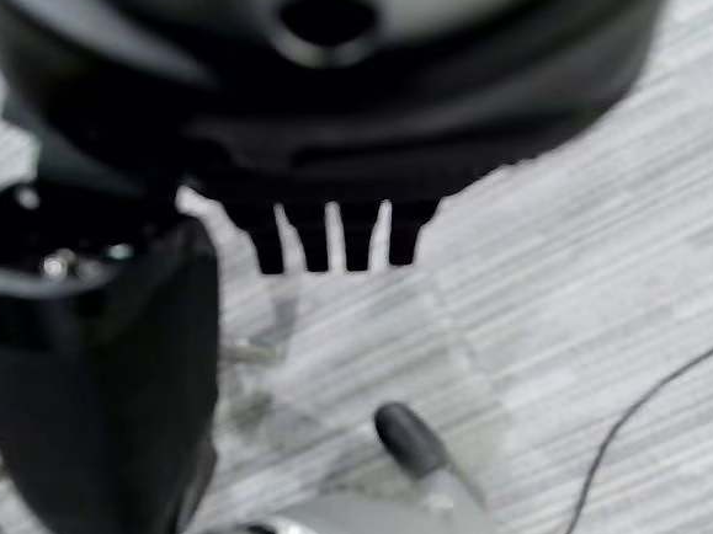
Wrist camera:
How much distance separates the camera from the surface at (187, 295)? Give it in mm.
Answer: ~78 millimeters.
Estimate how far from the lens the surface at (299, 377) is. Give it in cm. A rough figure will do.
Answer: ~63 centimeters.
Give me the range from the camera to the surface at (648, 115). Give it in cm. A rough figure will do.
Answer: ~56 centimeters.
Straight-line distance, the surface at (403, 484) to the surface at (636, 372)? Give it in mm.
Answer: ~353 millimeters.
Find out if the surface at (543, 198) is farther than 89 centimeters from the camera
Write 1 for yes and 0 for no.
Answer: 0
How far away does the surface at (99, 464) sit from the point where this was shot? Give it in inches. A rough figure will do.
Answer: ~3 inches.
